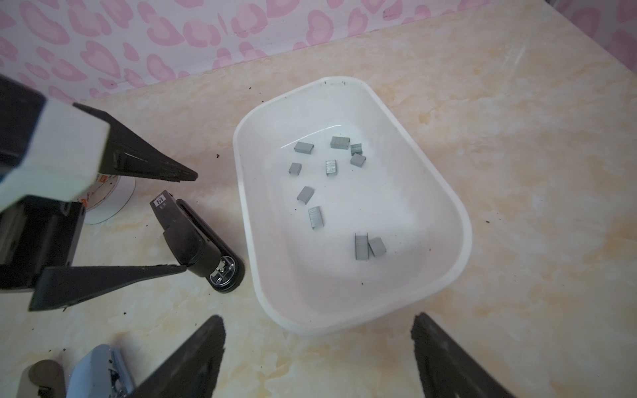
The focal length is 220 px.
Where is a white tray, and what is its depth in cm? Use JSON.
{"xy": [464, 226], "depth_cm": 15.3}
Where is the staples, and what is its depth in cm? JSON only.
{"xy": [315, 217], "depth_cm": 24.5}
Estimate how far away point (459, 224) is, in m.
0.157
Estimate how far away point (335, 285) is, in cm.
21.2
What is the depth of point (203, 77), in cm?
47.6
